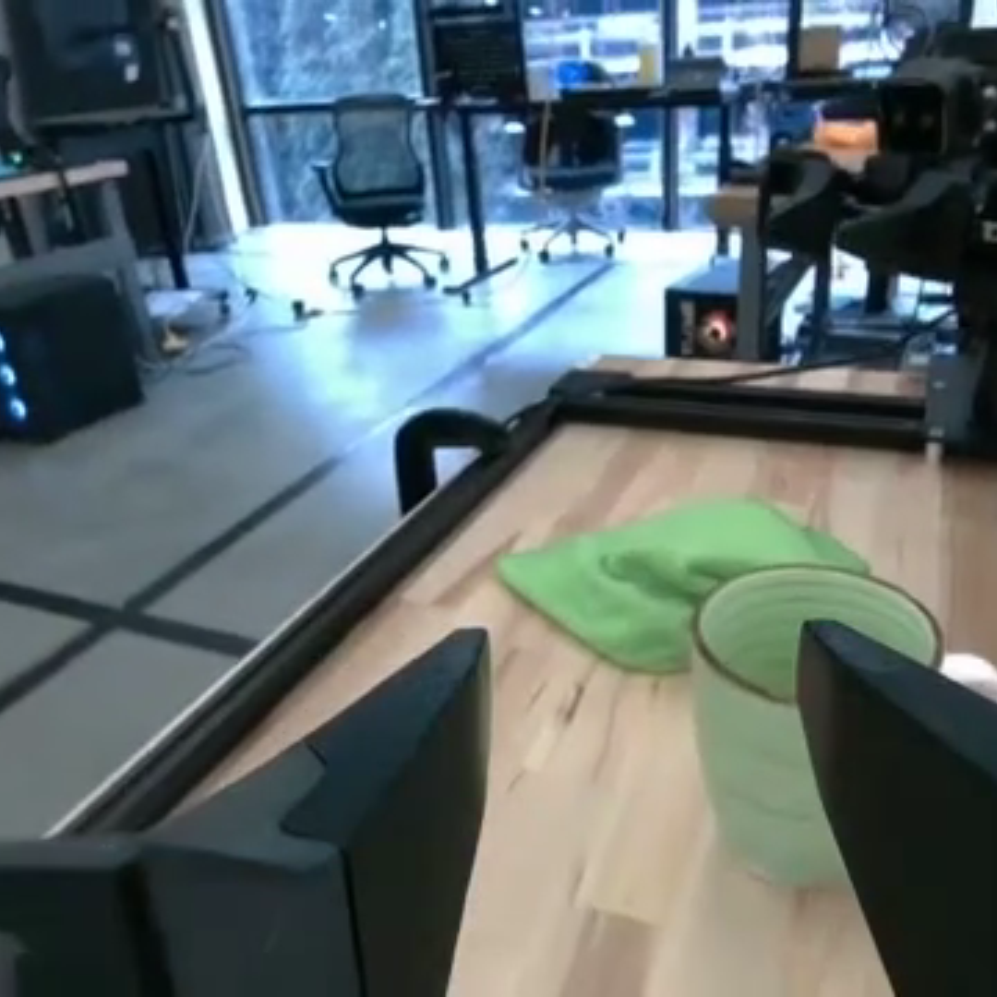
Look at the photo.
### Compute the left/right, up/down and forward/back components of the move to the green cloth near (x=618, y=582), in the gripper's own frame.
23 mm right, 154 mm down, 359 mm forward

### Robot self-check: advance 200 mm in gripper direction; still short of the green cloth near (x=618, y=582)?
Yes

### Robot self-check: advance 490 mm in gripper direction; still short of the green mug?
No

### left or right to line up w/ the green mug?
Right

